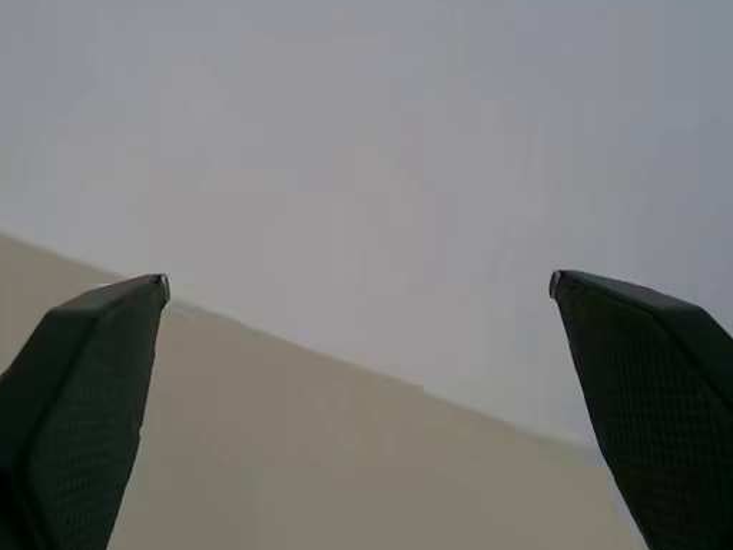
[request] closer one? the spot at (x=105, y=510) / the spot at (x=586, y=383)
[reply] The spot at (x=105, y=510) is closer to the camera.
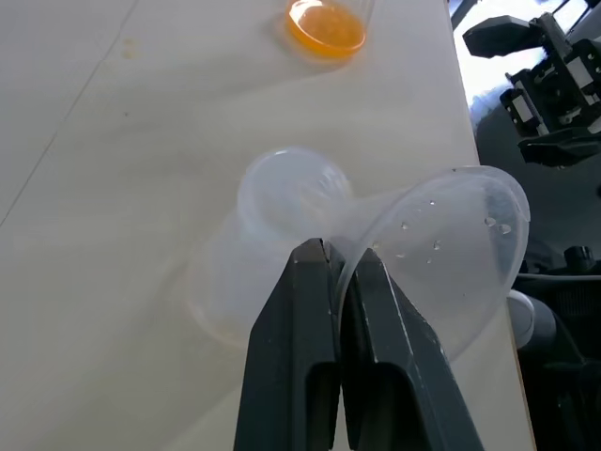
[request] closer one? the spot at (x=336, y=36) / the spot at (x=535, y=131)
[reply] The spot at (x=535, y=131) is closer to the camera.
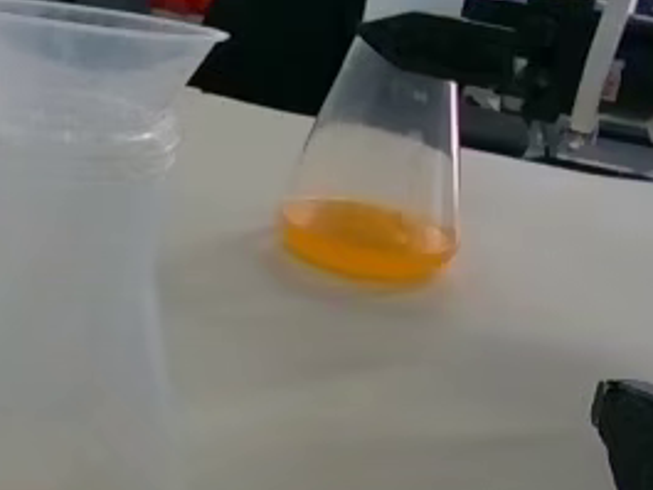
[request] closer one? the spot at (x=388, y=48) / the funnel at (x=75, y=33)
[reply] The funnel at (x=75, y=33) is closer to the camera.
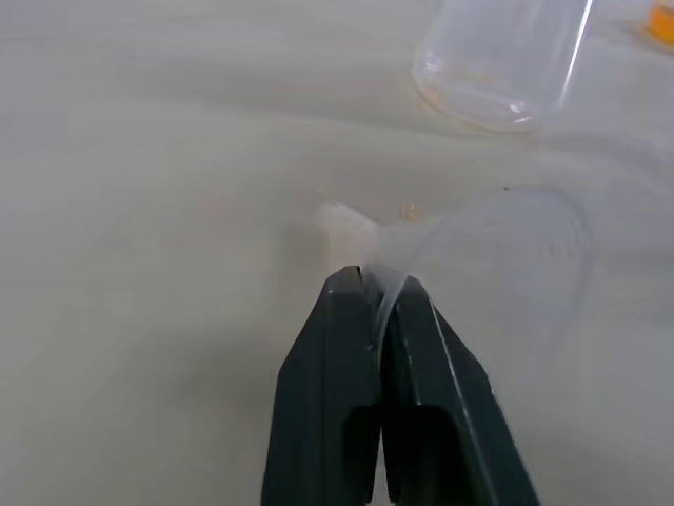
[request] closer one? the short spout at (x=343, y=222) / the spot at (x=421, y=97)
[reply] The short spout at (x=343, y=222) is closer to the camera.
